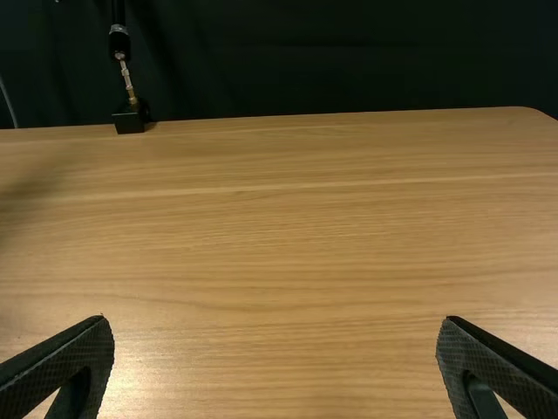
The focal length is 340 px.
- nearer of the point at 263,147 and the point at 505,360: the point at 505,360
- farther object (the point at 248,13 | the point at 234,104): the point at 234,104
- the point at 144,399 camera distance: 220 mm
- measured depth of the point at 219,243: 339 mm
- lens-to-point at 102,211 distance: 391 mm
